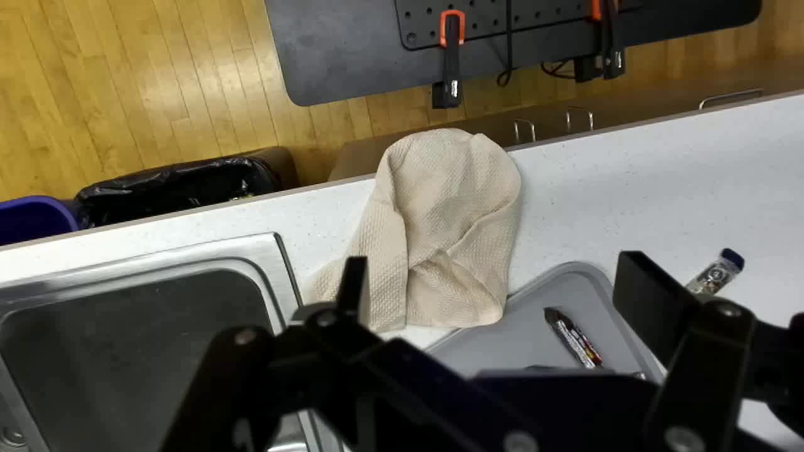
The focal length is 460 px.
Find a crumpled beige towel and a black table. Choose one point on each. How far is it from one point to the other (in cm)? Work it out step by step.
Crumpled beige towel: at (452, 232), depth ~ 58.6 cm
Black table: at (351, 56), depth ~ 55.1 cm
Difference across the image ~ 24.7 cm
Depth difference = 58.6 - 55.1 = 3.5 cm
Total distance = sqrt(difference across the image**2 + depth difference**2) = sqrt(24.7**2 + 3.5**2) = 24.9 cm
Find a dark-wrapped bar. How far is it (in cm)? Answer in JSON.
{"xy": [573, 337], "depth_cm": 65.4}
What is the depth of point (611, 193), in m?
0.613
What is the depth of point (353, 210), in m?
0.591
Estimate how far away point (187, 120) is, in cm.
136.4
